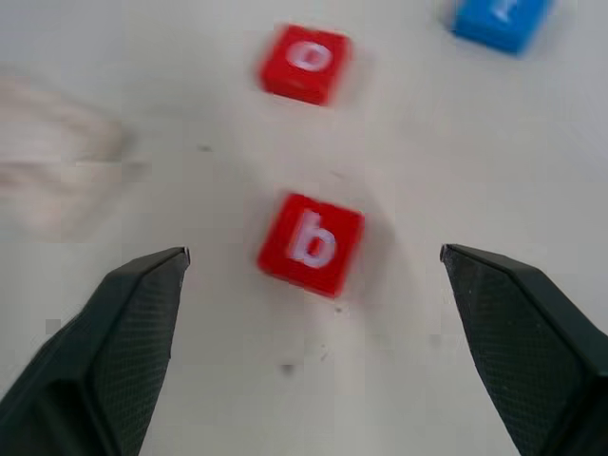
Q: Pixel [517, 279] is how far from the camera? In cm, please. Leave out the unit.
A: 7.1
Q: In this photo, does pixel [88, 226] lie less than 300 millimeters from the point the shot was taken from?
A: Yes.
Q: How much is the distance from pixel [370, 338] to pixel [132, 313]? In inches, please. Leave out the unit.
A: 3.7
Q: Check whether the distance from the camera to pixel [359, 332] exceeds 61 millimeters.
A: Yes.
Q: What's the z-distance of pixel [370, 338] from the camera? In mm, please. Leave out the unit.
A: 138
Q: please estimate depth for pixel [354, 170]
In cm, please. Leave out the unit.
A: 15.9
